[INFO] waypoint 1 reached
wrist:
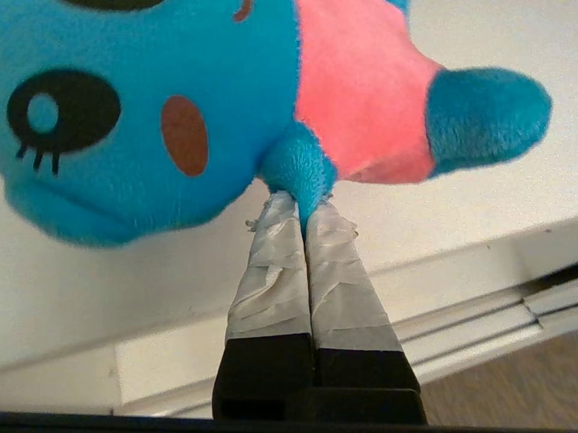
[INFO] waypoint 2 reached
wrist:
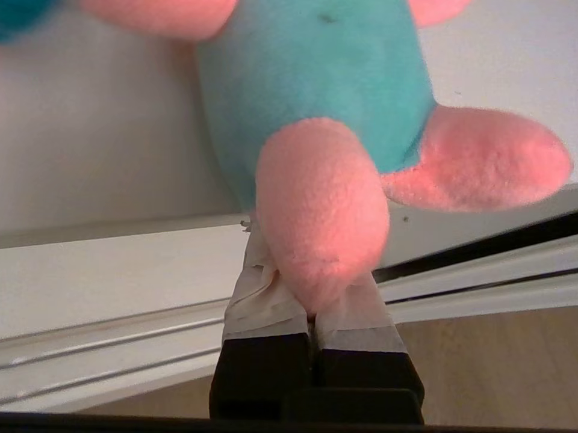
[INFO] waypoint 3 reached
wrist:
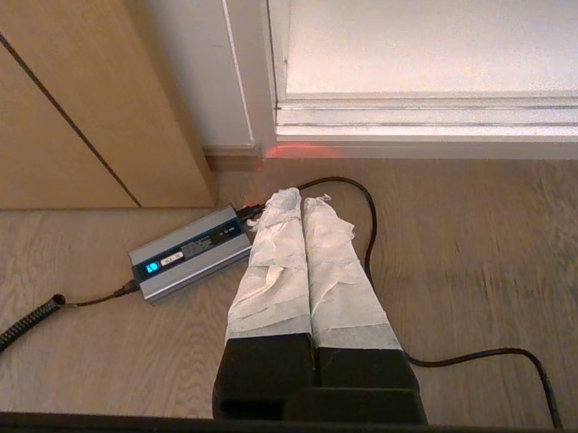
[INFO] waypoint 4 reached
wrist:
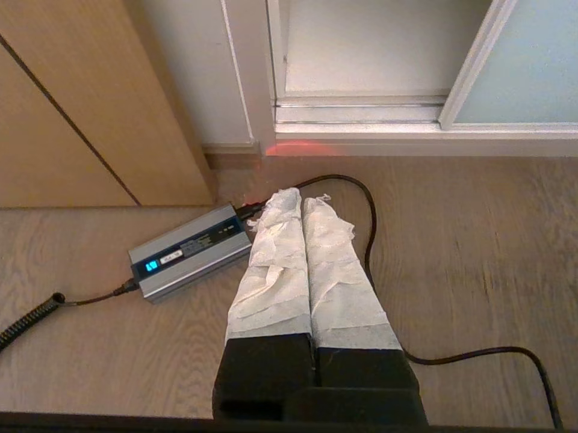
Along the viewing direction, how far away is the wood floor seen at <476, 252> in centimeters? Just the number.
77.6

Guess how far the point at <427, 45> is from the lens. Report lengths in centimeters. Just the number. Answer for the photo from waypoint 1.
32.7

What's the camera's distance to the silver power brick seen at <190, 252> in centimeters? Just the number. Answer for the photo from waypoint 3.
74.0

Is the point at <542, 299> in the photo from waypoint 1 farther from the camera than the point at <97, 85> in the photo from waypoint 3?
Yes.

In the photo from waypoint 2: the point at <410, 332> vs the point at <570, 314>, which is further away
point at <570, 314>

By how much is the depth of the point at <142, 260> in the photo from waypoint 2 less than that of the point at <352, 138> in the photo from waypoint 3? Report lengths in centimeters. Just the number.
23.3

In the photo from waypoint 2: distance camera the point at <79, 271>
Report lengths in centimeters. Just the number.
55.2

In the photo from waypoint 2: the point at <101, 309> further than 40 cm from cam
Yes.

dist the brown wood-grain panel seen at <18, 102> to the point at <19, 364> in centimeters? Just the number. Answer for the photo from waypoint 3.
50.6

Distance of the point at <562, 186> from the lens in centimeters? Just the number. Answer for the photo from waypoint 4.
82.9

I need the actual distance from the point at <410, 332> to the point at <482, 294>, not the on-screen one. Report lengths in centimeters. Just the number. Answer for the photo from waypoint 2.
35.1

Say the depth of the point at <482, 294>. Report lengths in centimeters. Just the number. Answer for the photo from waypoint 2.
57.7

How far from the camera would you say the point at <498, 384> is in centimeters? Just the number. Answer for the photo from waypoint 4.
67.6

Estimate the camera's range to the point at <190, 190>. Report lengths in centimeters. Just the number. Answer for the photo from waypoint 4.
76.1

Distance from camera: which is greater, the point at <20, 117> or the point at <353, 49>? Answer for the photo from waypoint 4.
point at <353, 49>

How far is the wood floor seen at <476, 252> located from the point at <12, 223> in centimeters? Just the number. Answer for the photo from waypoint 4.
98.9

